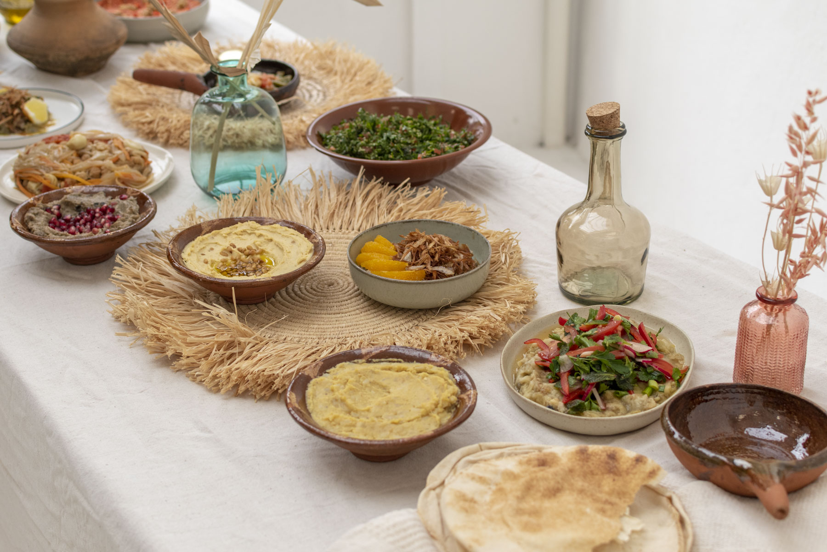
Prompt: Estimate depth: the shallow stoneware bowl @ (x=575, y=420).
a. 103.9cm b. 218.8cm c. 49.4cm
Response: a. 103.9cm

Prompt: From the camera, how far is the brown ceramic bowl @ (x=386, y=445)?
a. 47.1cm b. 201.4cm c. 97.4cm
Response: c. 97.4cm

Prompt: Depth to the clear glass bottle @ (x=603, y=227), please.
a. 170.4cm b. 61.6cm c. 86.4cm d. 121.4cm
Response: d. 121.4cm

Prompt: Work out how far the terracotta bowl of hummus @ (x=368, y=424) is from the raffia placemat @ (x=313, y=296).
a. 29.1cm b. 15.5cm c. 8.3cm
Response: a. 29.1cm

Prompt: Estimate the camera's range to the spot at (x=210, y=268).
a. 124.2cm b. 201.2cm
Response: a. 124.2cm

Prompt: For this photo, is the raffia placemat @ (x=313, y=296) or the terracotta bowl of hummus @ (x=368, y=424) closer to the camera?
a. the raffia placemat b. the terracotta bowl of hummus
Response: b. the terracotta bowl of hummus

